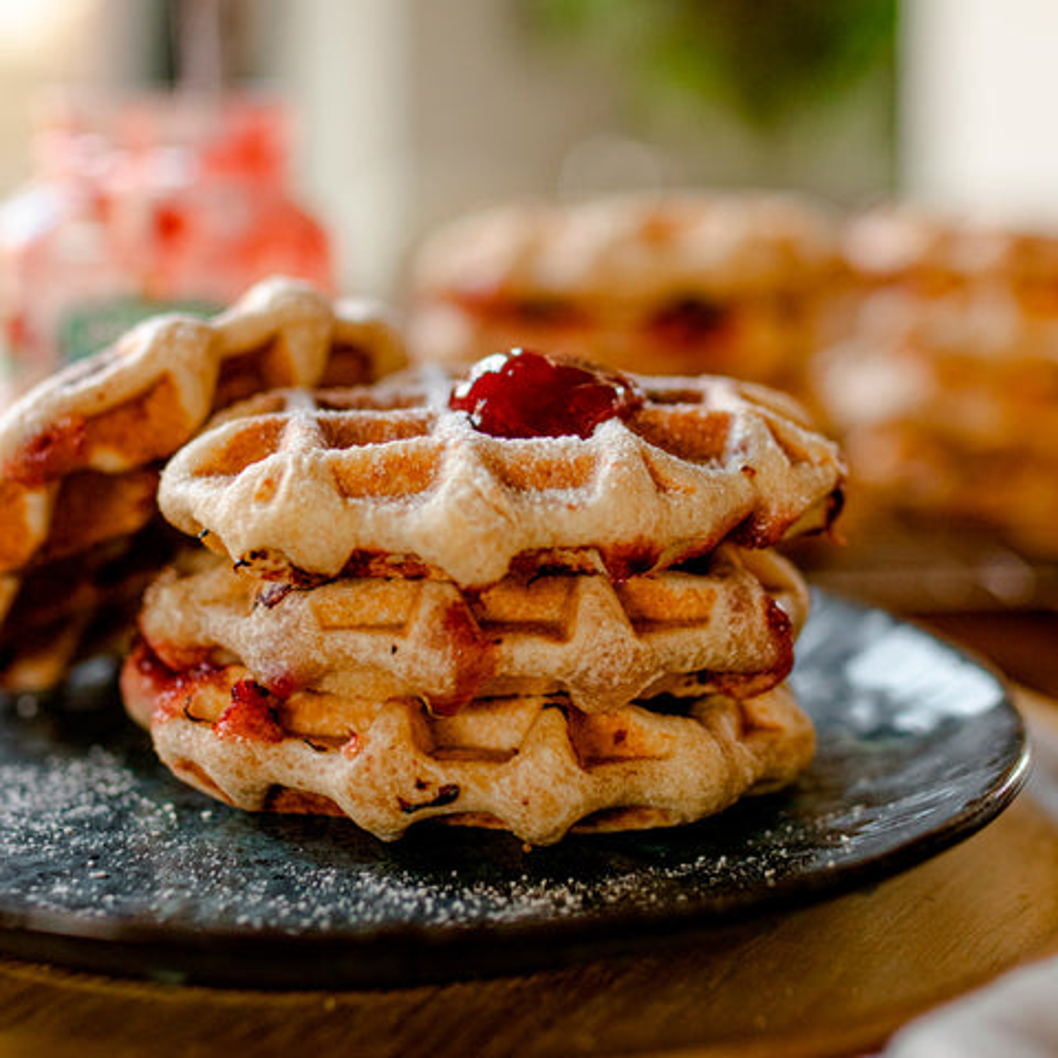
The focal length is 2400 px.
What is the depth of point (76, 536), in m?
0.39
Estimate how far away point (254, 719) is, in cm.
35.9
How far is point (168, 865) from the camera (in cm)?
34.1
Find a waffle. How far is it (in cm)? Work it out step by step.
Location: (466, 754)
Edges: (128, 708), (796, 768)
Span in the image = √((796 − 128)² + (768 − 708)²) = 671 px
Real span ≈ 10.0 cm
Depth = focal length × real span ÷ span in the image = 2400 × 10.0 ÷ 671 = 35.8 cm
